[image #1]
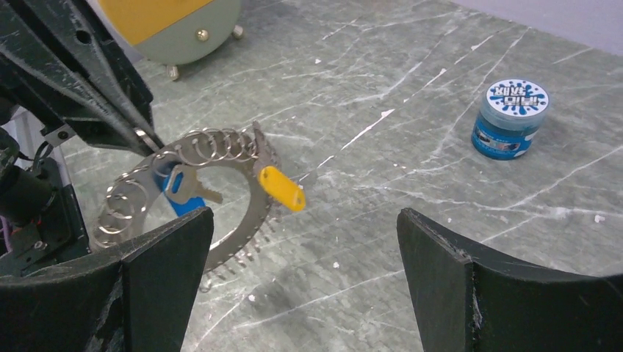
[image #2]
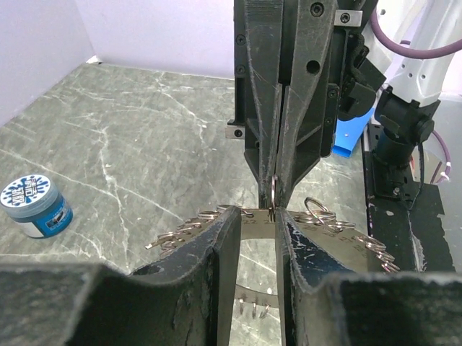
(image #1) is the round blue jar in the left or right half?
right
